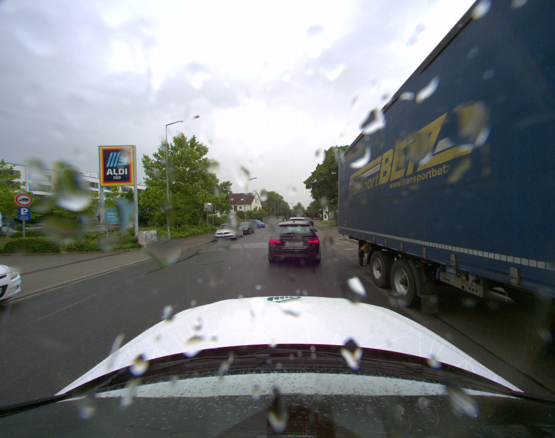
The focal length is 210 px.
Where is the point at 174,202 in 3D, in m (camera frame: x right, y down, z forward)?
(-10.18, -1.44, 19.84)

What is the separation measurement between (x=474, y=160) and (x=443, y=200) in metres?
0.55

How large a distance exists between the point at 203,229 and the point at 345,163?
1814 cm

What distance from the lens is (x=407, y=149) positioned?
131 inches

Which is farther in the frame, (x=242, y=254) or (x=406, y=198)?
(x=242, y=254)

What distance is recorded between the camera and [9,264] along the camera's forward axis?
410 centimetres

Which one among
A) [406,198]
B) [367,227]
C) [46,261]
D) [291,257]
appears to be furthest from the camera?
[46,261]

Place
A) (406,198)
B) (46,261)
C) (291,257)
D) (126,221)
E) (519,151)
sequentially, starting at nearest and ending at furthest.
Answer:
(519,151), (406,198), (291,257), (46,261), (126,221)

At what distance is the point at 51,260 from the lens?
28.5ft

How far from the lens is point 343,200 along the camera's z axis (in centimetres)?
721

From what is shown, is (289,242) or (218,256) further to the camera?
(218,256)

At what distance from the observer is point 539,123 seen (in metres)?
1.55

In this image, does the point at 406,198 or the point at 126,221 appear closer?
the point at 406,198

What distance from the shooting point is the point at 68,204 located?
29.0 m

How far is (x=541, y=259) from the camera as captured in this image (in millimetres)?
1542

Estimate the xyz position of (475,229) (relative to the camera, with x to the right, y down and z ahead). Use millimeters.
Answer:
(1985, 115, 2119)

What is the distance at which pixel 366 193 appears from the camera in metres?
5.04

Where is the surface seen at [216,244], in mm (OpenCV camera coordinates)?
(-4277, 1743, 13598)

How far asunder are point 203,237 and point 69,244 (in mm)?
9775

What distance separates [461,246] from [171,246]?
14.1 meters

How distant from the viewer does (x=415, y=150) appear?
10.1 feet

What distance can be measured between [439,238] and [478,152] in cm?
105

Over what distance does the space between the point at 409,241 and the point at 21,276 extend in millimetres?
7432
